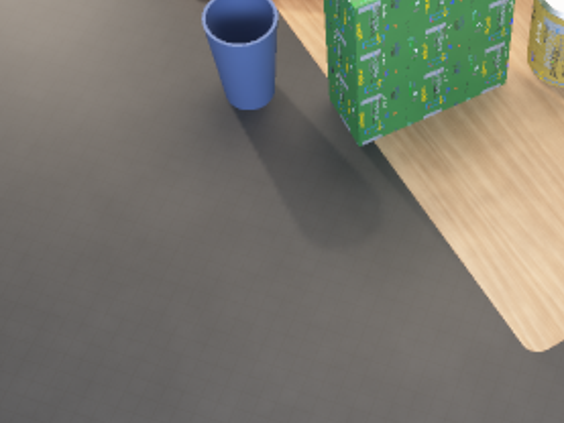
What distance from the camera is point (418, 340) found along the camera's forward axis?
4.071 ft

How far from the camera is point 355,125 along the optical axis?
133.2cm

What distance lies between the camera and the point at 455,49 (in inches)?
50.92

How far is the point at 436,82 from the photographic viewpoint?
4.339ft

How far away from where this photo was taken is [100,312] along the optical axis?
127.7 centimetres

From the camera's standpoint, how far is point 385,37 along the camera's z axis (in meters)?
1.232

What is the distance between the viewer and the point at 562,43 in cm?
131.3
